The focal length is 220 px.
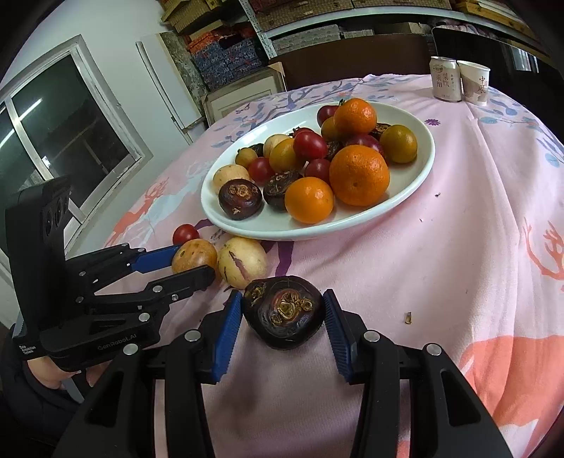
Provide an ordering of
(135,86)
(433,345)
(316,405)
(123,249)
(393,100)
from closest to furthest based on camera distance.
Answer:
(433,345), (316,405), (123,249), (393,100), (135,86)

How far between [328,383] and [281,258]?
0.335 feet

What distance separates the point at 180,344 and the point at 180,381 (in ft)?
0.064

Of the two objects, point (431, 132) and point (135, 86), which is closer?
point (431, 132)

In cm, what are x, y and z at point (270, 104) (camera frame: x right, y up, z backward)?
(-3.6, 36.9, -50.9)

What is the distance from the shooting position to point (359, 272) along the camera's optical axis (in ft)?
0.454

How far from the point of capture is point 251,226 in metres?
0.194

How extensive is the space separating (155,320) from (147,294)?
2.0 cm

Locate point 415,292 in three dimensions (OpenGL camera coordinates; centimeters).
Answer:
(8.2, -3.2, -11.4)

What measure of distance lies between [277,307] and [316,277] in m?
0.050

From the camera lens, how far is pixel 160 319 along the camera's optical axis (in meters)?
0.109

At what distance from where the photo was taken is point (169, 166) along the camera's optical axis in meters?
0.477

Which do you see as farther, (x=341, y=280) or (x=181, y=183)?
(x=181, y=183)

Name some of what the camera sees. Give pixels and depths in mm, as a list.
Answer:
- white oval fruit plate (419, 175): 125 mm

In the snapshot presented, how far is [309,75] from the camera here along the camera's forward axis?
0.943 metres

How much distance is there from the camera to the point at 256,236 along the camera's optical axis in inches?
5.88

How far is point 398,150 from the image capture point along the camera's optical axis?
162 millimetres

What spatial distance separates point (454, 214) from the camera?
0.132 metres
